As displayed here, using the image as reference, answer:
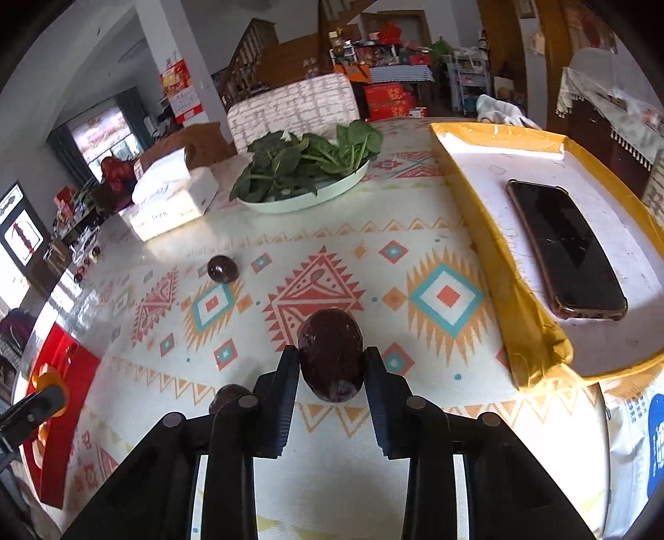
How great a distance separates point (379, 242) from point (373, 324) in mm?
75

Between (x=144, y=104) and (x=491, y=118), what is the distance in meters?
7.68

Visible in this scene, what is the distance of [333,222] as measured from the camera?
23.2cm

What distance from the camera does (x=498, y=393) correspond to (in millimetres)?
103

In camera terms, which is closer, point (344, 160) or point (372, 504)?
point (372, 504)

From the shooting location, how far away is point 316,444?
0.374ft

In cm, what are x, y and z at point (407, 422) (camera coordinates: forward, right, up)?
(7.2, 2.6, -4.4)

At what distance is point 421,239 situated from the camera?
0.617 feet

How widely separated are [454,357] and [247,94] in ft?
12.93

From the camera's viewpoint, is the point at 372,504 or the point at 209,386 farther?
the point at 209,386

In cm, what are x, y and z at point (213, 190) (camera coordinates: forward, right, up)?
(36.7, -18.7, 15.8)

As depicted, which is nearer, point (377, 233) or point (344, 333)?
point (344, 333)

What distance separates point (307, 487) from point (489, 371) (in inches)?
4.44

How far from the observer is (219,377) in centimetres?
15.4

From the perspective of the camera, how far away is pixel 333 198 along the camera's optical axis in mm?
261

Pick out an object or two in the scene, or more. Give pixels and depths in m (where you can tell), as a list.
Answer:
- tissue box [170, 200]: 0.300 m
- long dark red date [331, 359]: 0.110 m
- yellow-edged box [498, 266]: 0.117 m
- phone [565, 249]

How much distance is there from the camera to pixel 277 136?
0.32 metres

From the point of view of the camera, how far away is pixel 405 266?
6.92 inches
